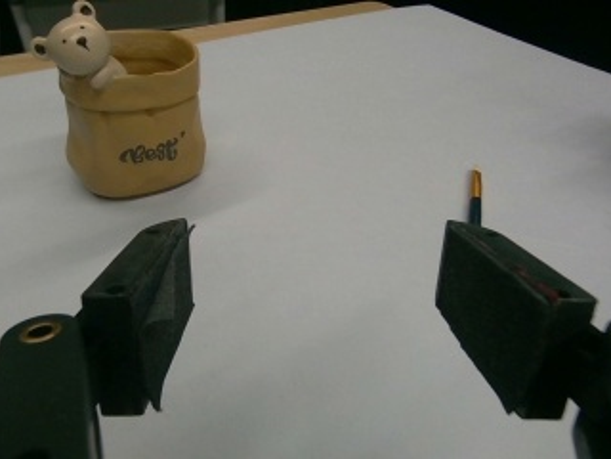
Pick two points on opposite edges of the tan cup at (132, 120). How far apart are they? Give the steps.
Real size ≈ 10.1 cm
Edges: (125, 32), (139, 196)
Size in pixels = sqrt((139 - 125)^2 + (196 - 32)^2) = 165 px
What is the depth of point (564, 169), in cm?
32.3
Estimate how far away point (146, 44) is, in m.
0.257
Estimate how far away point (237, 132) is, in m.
0.320
